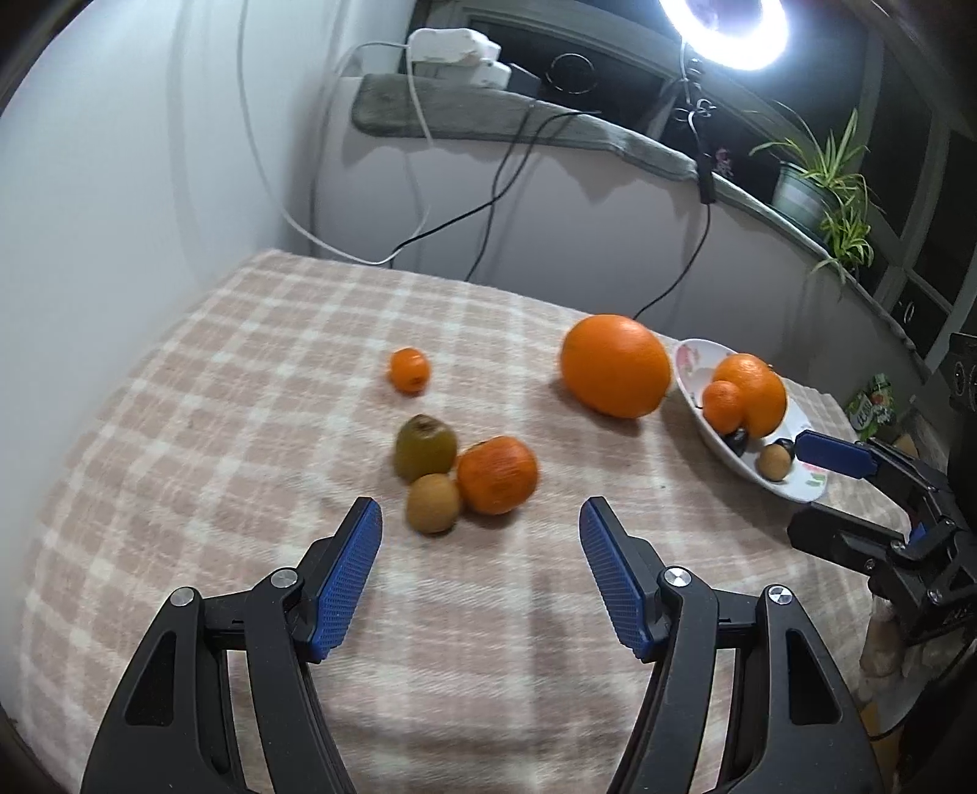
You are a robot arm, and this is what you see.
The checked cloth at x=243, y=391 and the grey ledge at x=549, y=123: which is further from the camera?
the grey ledge

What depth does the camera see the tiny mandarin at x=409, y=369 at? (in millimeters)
approximately 213mm

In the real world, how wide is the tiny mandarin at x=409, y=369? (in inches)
approximately 1.0in

